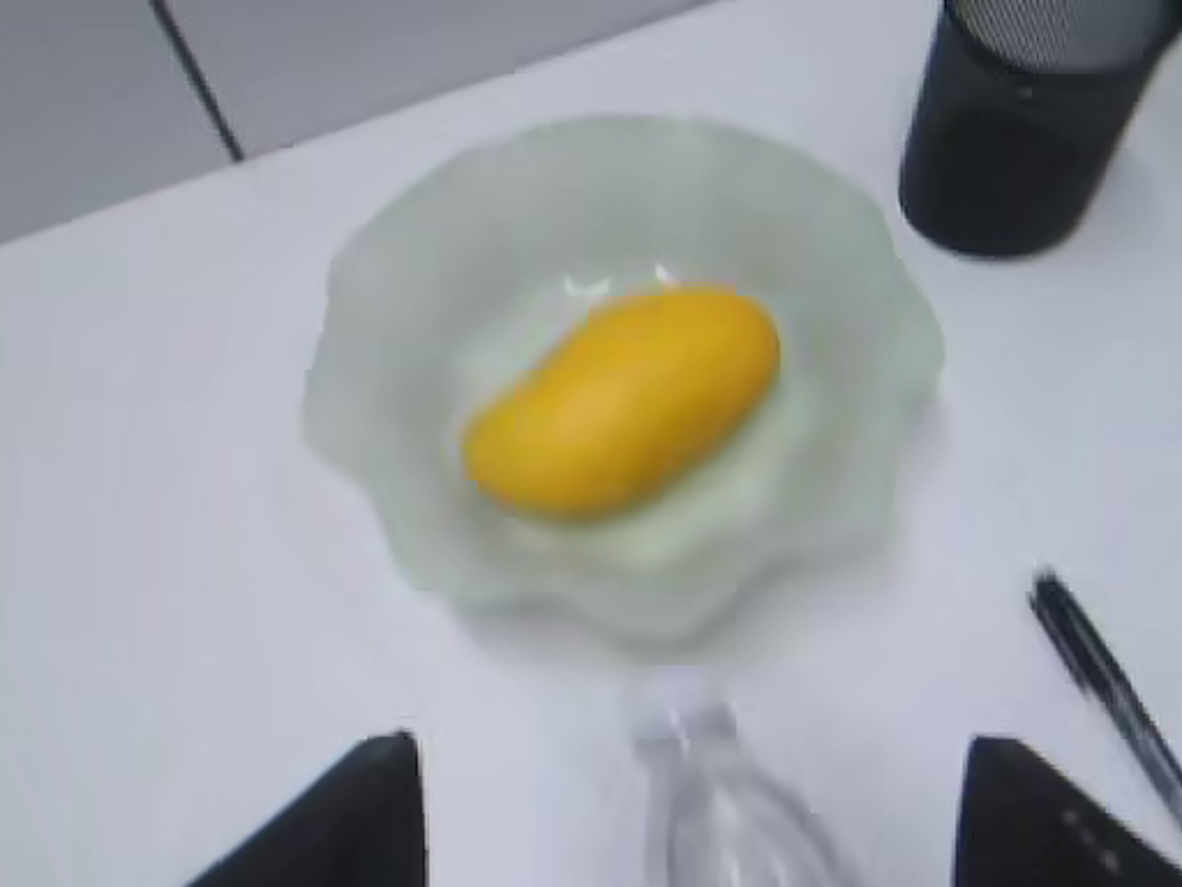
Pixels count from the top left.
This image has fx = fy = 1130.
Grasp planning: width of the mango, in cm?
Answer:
Looks like 6 cm.
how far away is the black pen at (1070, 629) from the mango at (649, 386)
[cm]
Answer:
roughly 16 cm
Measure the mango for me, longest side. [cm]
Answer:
It comes to about 11 cm.
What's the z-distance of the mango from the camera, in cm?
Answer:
Somewhere near 37 cm.
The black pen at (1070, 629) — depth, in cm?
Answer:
About 38 cm from the camera.
